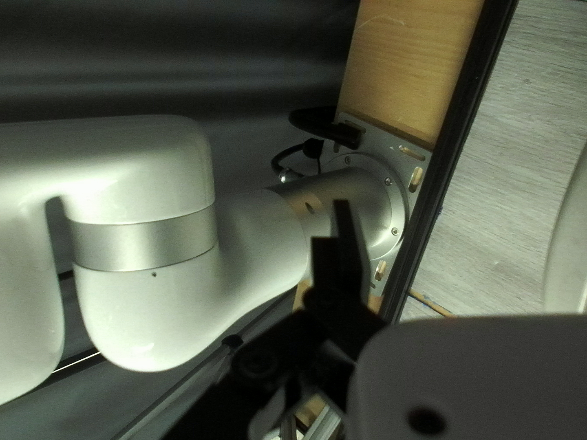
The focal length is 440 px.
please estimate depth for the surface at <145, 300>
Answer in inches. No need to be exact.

12 inches

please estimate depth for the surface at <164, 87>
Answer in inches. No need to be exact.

24 inches

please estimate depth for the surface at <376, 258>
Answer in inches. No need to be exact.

20 inches

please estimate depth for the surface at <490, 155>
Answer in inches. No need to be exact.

16 inches

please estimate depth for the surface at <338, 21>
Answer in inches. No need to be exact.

30 inches

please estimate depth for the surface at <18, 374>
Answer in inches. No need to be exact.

11 inches

